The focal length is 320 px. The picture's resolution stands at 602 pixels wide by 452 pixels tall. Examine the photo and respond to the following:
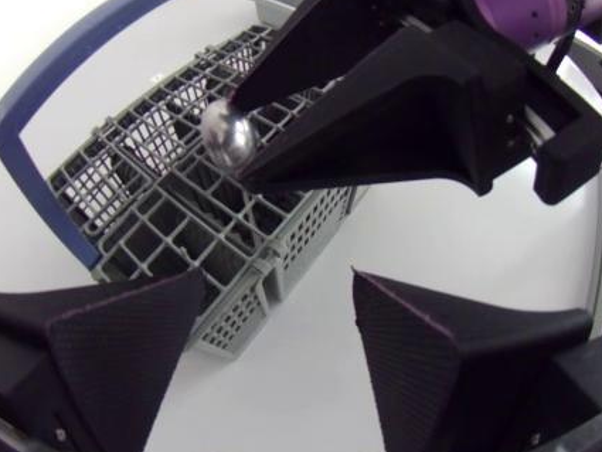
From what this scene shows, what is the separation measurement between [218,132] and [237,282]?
0.220ft

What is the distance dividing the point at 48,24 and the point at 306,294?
2.094 feet

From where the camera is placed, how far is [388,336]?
70 mm

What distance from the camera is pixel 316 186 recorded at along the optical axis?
0.353ft

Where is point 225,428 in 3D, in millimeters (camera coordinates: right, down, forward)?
(-55, 153, 202)

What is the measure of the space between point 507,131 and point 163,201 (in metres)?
0.15

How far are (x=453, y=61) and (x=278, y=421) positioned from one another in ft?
0.79

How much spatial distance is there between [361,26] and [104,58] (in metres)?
0.51

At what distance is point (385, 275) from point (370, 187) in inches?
3.51

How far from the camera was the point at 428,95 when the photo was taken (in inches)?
3.33

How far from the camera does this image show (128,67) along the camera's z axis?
406mm

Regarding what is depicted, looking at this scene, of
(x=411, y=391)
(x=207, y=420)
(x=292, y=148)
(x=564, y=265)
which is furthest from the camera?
(x=564, y=265)

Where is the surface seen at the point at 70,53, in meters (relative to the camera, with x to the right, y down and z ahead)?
(-0.074, -0.053, 0.071)

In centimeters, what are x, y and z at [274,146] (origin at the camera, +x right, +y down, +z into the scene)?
(-0.9, -2.6, 10.3)

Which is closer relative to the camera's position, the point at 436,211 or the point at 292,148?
the point at 292,148

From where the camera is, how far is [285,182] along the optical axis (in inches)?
4.20

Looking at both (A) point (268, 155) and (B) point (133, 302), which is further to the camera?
(A) point (268, 155)

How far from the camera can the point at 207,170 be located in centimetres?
16.0

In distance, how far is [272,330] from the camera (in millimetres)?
240

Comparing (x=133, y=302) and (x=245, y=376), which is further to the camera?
(x=245, y=376)

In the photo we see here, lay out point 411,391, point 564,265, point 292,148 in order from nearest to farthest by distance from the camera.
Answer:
point 411,391
point 292,148
point 564,265

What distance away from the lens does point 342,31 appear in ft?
0.42

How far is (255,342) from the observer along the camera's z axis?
0.24 meters
